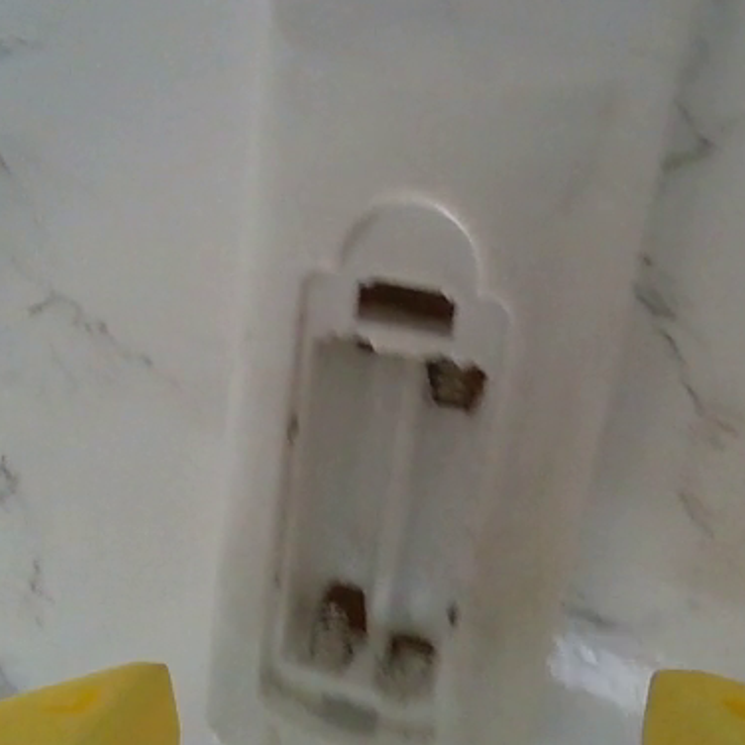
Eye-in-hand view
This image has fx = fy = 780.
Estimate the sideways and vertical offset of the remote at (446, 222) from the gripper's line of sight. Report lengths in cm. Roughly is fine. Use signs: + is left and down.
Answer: +0, -5
